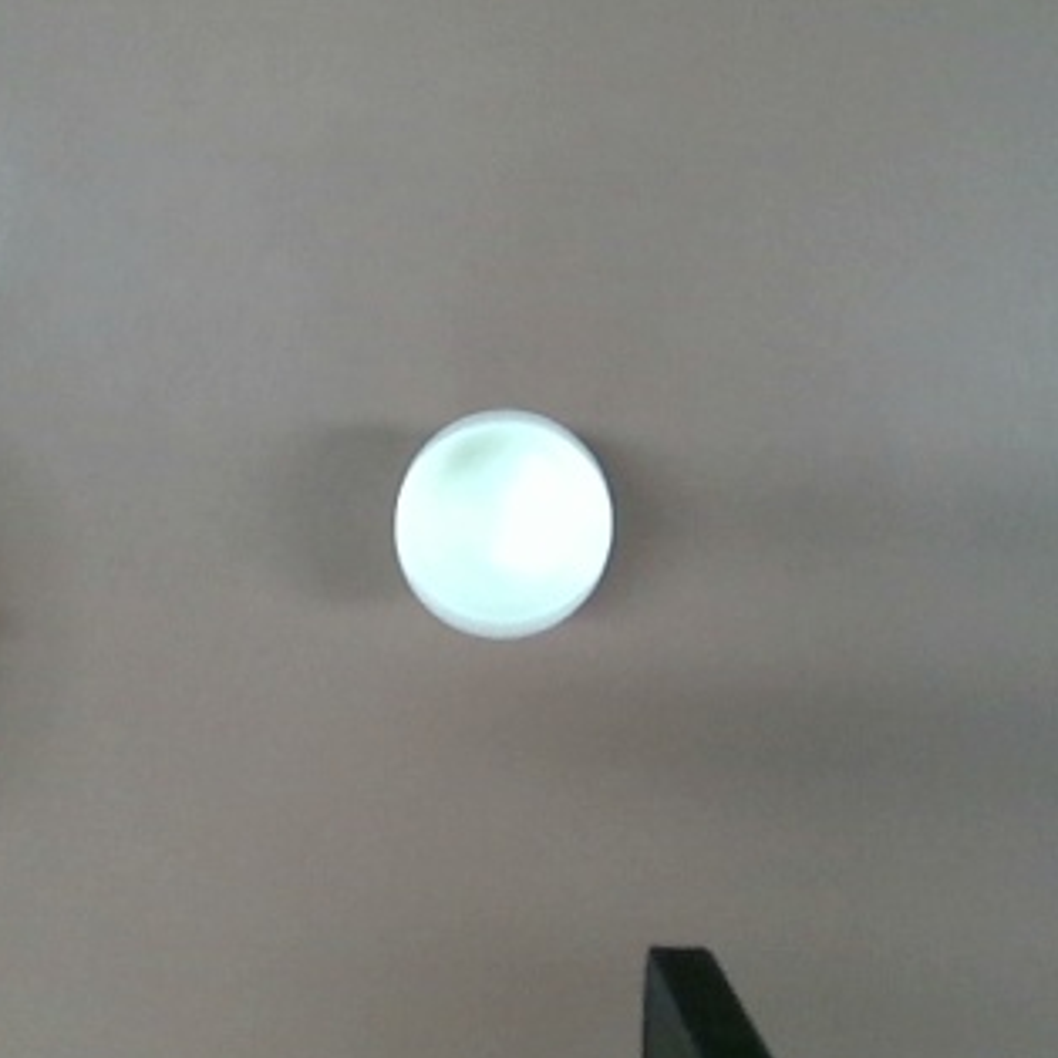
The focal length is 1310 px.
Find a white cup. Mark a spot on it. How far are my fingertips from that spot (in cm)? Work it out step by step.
Where the fingertips would meet: pixel (258, 1017), depth ~ 16.4 cm
White cup: pixel (507, 510), depth ~ 46.5 cm
Ahead = object depth - fingertip depth = 46.5 - 16.4 = 30.1 cm
Right of the fingertips ~ 6.9 cm
Down from the fingertips ~ -6.7 cm
Straight-line distance = sqrt(ahead**2 + right**2 + down**2) = sqrt(30.1**2 + 6.9**2 + (-6.7)**2) = 31.6 cm
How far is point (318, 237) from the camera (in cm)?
53.9
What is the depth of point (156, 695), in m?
0.566
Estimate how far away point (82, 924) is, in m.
0.580
